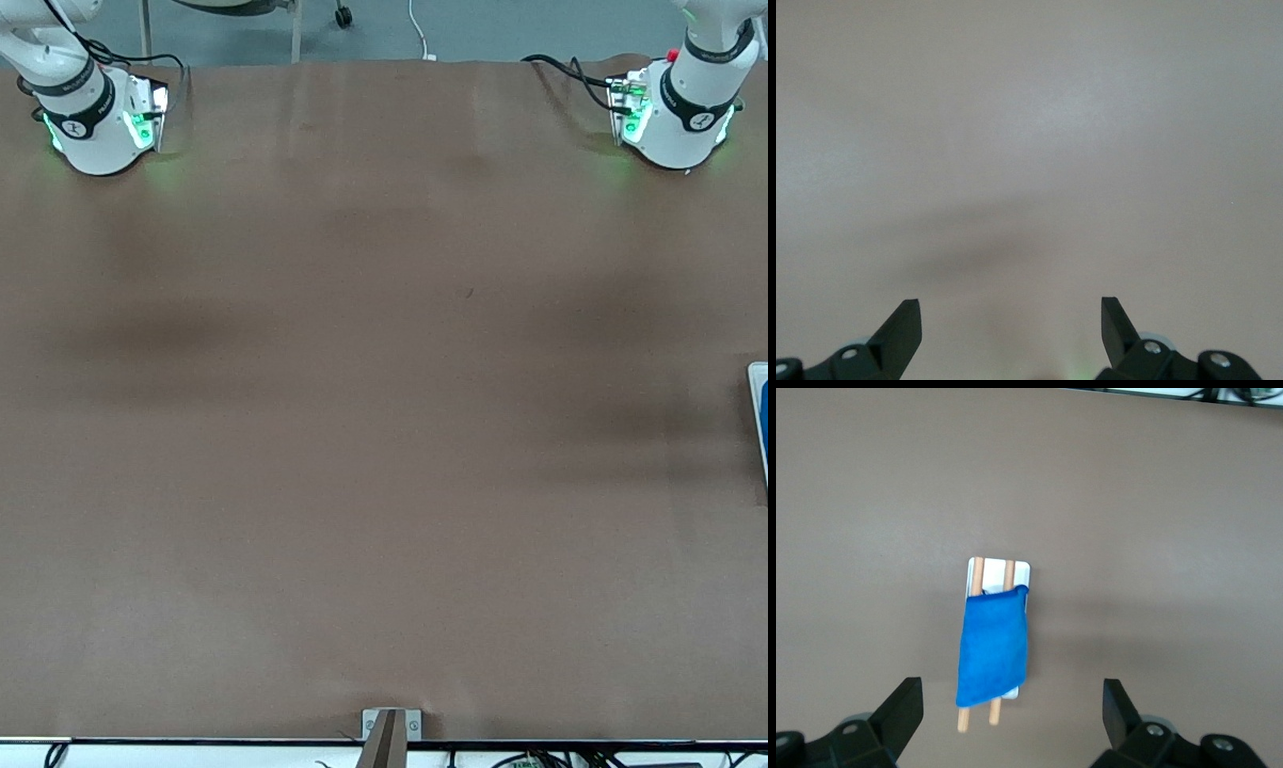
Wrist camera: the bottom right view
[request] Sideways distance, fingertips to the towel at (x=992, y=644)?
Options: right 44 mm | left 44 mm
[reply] left 44 mm
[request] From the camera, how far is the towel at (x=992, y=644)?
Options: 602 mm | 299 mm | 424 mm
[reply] 424 mm
